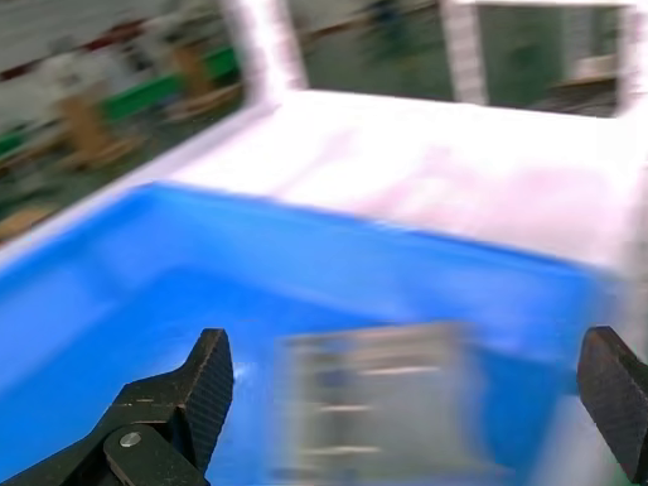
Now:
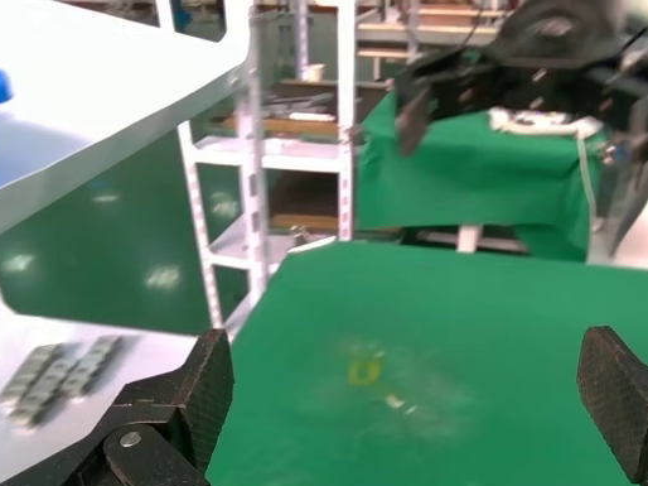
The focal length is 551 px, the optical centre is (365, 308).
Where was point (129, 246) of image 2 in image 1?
hidden
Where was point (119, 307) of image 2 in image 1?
hidden
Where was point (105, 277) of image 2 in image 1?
hidden
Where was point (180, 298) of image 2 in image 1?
hidden
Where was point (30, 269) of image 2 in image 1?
hidden
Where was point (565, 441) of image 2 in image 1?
out of view
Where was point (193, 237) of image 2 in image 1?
hidden
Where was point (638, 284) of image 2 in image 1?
out of view
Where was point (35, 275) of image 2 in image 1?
hidden
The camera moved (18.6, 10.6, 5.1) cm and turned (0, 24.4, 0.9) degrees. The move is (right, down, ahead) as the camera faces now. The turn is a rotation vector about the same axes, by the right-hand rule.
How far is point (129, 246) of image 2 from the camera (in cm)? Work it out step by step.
In image 1: hidden, so can't triangulate
Estimated depth: about 252.6 cm
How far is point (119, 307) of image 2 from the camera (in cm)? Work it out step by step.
In image 1: hidden, so can't triangulate
Estimated depth: about 214.4 cm
